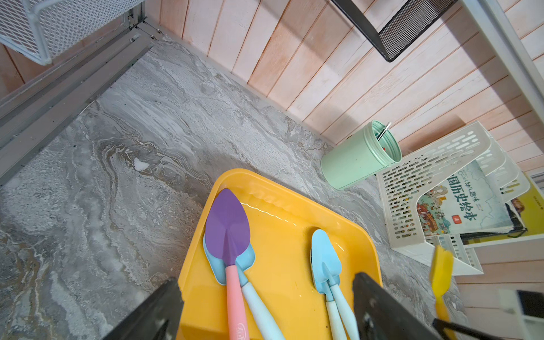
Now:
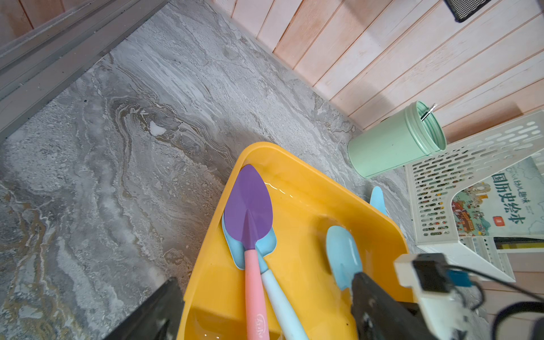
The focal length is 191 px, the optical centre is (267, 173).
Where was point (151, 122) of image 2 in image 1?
[135, 159]
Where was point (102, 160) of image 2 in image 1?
[91, 198]
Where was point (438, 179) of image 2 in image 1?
[404, 185]
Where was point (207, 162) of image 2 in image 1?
[188, 190]
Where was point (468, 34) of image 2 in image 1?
[408, 63]
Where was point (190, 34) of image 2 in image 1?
[169, 75]
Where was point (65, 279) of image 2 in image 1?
[58, 310]
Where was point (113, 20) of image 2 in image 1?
[99, 70]
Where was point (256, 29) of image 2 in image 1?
[231, 65]
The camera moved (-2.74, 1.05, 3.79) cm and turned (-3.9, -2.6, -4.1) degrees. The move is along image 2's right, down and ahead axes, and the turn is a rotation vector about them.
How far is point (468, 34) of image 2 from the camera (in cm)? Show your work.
Same point in image 1: (408, 63)
Lens distortion: small, but non-square pixels can throw off triangulation
Depth by eye ≈ 36.3 cm
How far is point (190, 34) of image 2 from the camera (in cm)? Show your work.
Same point in image 1: (169, 75)
Lens distortion: small, but non-square pixels can throw off triangulation
Depth by eye ≈ 35.3 cm
